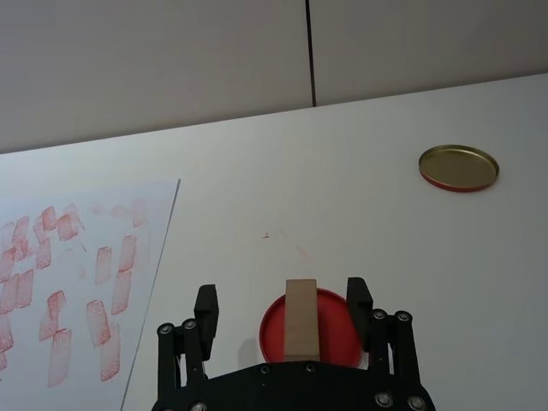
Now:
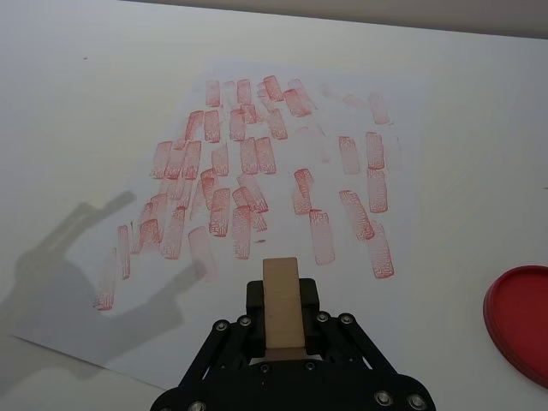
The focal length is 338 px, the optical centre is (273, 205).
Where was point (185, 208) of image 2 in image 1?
out of view
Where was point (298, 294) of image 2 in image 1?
moved
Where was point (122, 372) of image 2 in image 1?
out of view
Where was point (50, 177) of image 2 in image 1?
out of view
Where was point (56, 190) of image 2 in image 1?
out of view
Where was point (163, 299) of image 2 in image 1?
out of view
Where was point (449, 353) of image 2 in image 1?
out of view
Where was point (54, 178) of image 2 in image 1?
out of view
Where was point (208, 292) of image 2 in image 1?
out of view
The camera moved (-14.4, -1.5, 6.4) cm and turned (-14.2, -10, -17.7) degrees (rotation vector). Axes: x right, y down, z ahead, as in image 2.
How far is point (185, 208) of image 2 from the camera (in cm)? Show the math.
Match in image 1: out of view, so can't triangulate
Depth by eye ≈ 25.0 cm
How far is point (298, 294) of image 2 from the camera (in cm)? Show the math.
Match in image 1: it moved, so can't triangulate
Depth by eye ≈ 16.1 cm
